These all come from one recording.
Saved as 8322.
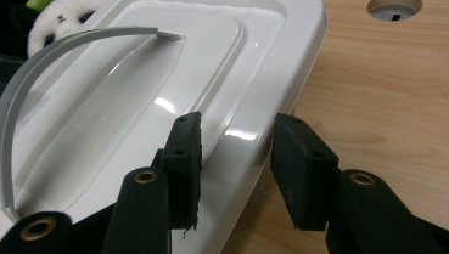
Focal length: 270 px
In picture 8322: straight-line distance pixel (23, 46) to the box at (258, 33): 46.6 cm
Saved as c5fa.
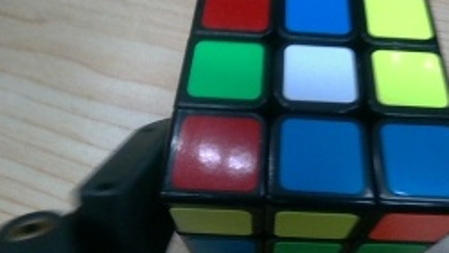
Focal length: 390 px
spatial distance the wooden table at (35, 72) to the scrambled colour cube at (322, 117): 12.7 cm
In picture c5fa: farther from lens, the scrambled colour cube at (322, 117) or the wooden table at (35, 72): the wooden table
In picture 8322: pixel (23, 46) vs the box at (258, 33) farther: pixel (23, 46)
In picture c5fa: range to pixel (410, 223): 6.5 cm
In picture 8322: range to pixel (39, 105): 17.5 cm
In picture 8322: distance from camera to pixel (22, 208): 14.4 cm
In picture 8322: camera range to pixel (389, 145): 21.8 cm
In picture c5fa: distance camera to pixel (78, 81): 15.5 cm
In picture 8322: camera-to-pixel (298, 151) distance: 7.9 cm
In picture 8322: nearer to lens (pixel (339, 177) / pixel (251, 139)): pixel (339, 177)
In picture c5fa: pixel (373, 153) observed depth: 6.6 cm
